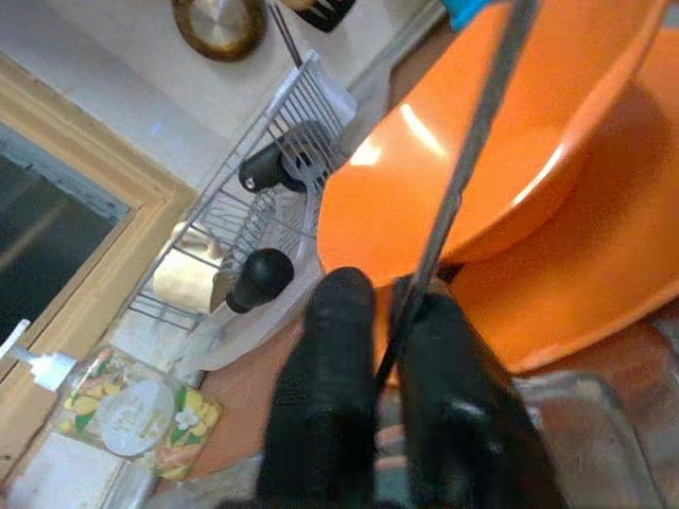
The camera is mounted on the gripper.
Identify the one closer to the camera: the spot at pixel (218, 271) or the spot at pixel (566, 358).
=> the spot at pixel (566, 358)
What's the camera's distance to the spot at pixel (49, 73)? Use cm.
=> approximately 65.5 centimetres
20 centimetres — is the spot at pixel (228, 444) closer than that to the camera?
=> no
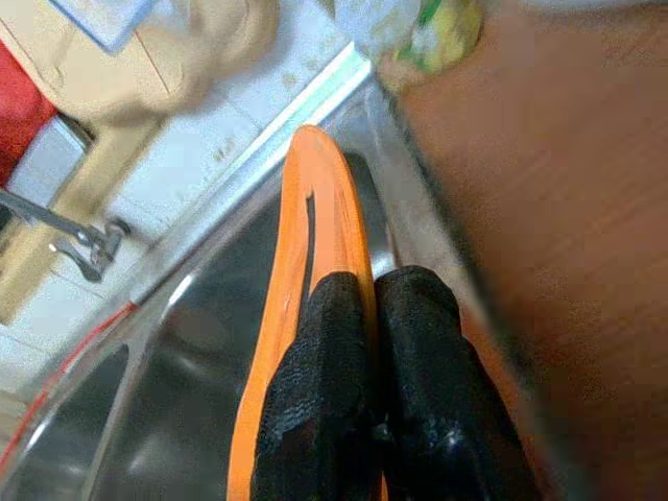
Identify the one closer to the camera: the spot at pixel (372, 337) or the spot at pixel (38, 51).
=> the spot at pixel (372, 337)
What's the camera's distance to the spot at pixel (210, 212)? Use cm.
=> approximately 50.5 centimetres
200 centimetres — is the spot at pixel (15, 324) closer than that to the camera?
=> yes
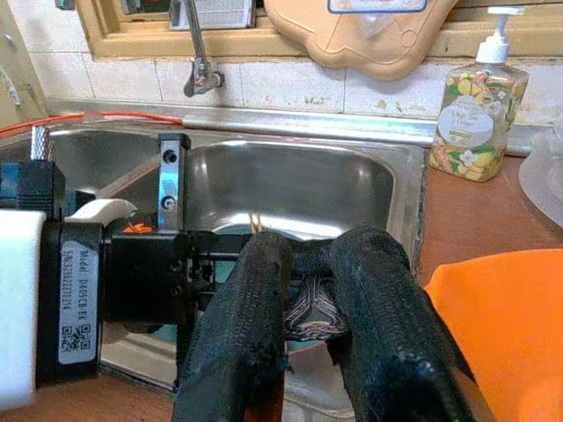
Identify the one closer to the camera: the spot at pixel (323, 75) or the spot at pixel (43, 306).
=> the spot at pixel (43, 306)
What's the camera's distance to the spot at pixel (338, 123)? Use cm.
=> approximately 58.0 centimetres
20 centimetres — is the spot at pixel (48, 200) closer than that to the camera?
=> yes
